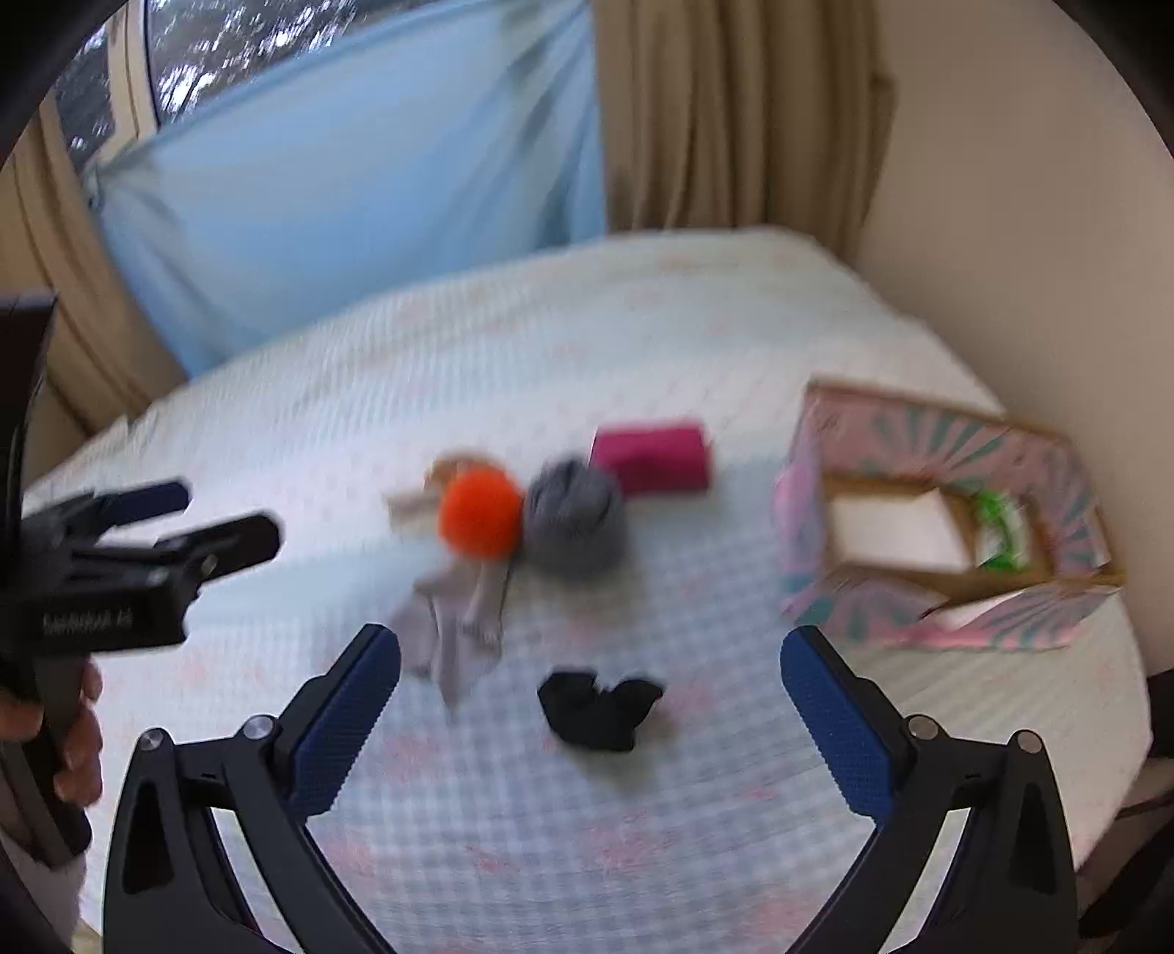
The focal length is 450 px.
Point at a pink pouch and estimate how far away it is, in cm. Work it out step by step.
Pixel: (646, 459)
Edge pixels: (647, 427), (652, 493)
Size in the image = sqrt((652 - 647)^2 + (493 - 427)^2) = 66 px
Real size: about 5.6 cm
Distance = focal length * real size / size in the image = 450 * 5.6 / 66 = 38.2 cm
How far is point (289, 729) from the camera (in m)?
0.066
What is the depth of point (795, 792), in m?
0.222
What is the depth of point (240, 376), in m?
0.658
